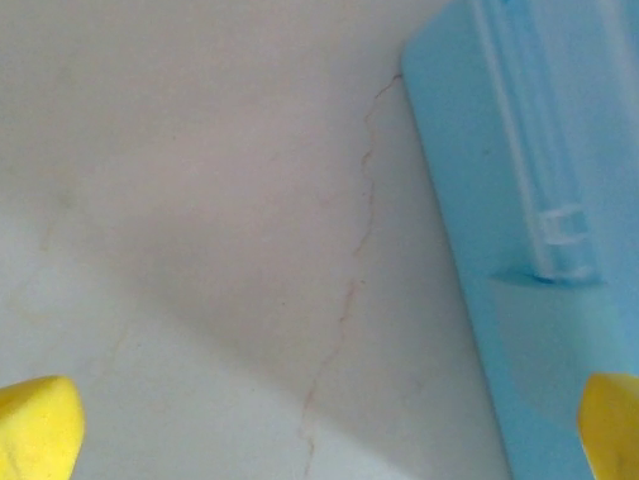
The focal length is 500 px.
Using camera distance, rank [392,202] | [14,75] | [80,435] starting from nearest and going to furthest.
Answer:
1. [80,435]
2. [14,75]
3. [392,202]

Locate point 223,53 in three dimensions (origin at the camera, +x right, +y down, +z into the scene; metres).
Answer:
(-0.038, -0.073, 0.191)

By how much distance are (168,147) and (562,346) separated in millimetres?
152

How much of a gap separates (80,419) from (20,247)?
0.099m

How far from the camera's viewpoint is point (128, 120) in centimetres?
18.2

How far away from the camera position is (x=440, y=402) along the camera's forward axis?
8.54 inches

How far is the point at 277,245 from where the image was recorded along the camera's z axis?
0.649 ft

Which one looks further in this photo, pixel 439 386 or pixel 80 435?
pixel 439 386

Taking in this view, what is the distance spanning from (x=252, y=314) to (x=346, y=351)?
4.2 centimetres

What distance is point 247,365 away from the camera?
195 mm

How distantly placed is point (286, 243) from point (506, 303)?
85 mm

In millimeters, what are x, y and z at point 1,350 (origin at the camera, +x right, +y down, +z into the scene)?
(-109, 38, 171)

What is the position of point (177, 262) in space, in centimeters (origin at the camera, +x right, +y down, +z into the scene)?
(-5.3, 0.8, 18.7)

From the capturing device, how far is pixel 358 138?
0.674 ft

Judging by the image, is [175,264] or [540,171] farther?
[175,264]

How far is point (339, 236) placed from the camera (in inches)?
8.01

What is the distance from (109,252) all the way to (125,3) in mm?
93

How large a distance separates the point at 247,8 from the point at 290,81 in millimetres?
34

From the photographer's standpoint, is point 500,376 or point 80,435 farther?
point 500,376

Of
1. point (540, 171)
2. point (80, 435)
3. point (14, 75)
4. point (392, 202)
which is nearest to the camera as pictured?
point (80, 435)

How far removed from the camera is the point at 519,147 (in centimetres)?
15.3

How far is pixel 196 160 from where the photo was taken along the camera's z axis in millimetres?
189

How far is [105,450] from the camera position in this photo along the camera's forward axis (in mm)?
181
